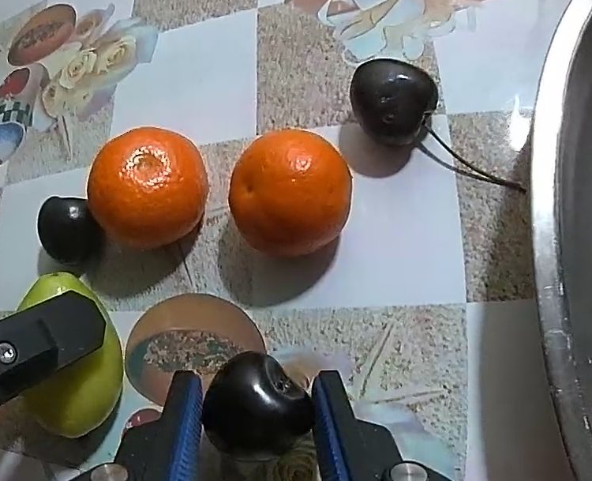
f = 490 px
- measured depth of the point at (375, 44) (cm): 16.3
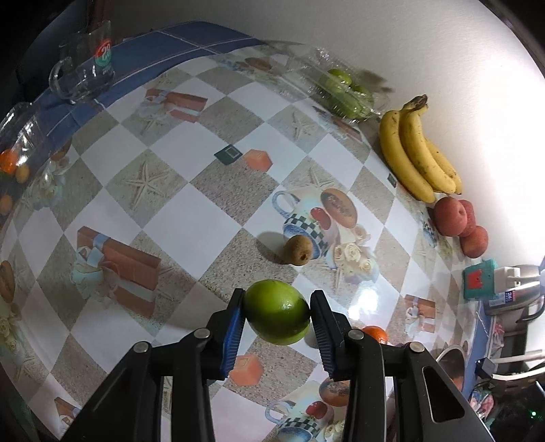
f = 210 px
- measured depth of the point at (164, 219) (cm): 16.0
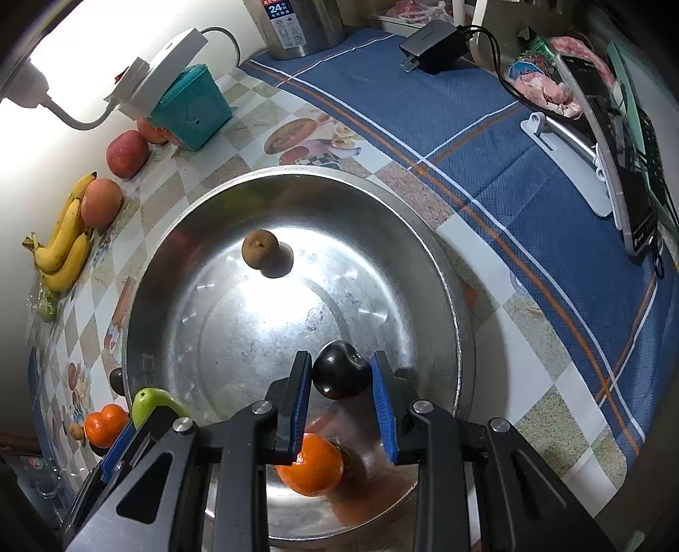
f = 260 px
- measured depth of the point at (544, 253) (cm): 12.8
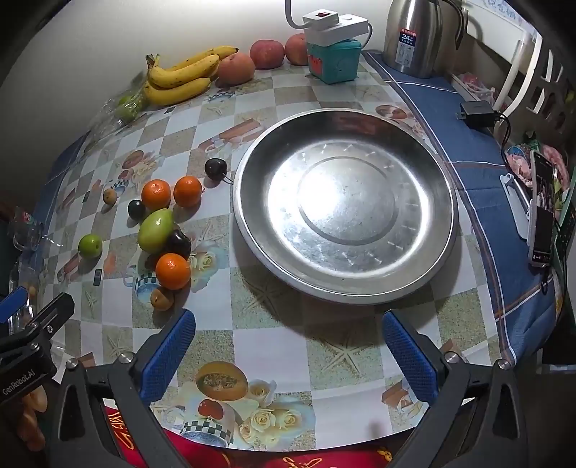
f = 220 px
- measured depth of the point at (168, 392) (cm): 16.8
